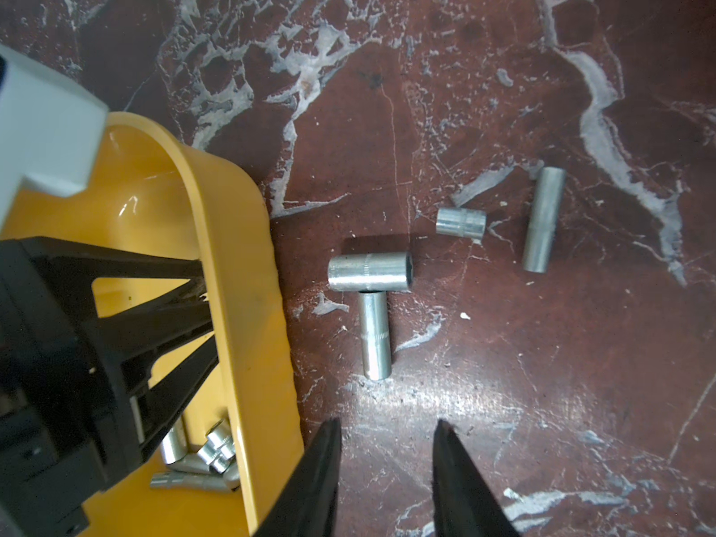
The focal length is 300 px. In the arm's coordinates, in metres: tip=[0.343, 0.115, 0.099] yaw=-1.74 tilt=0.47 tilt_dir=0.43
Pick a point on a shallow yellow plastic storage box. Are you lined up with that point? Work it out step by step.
Shallow yellow plastic storage box: pixel (168, 200)
Where the gripper would land: (426, 343)
Gap right in the image: about -0.188 m
Gap up in the image: about 0.081 m
Image right, in the arm's axes = (cos(yaw), sin(yaw)) = (cos(-1.74), sin(-1.74)) = (-0.168, -0.986)
Image up, in the arm's axes = (-sin(yaw), cos(yaw)) = (0.986, -0.168)
Move = gap right * image right + gap up * image up = -0.188 * (-0.168, -0.986) + 0.081 * (0.986, -0.168) = (0.111, 0.172) m
Target = tip + move = (0.343, 0.115) + (0.111, 0.172) = (0.454, 0.287) m
Length of the move = sqrt(0.111^2 + 0.172^2) = 0.205 m
Lined up (within 0.02 m)? 0.205 >= 0.02, so no
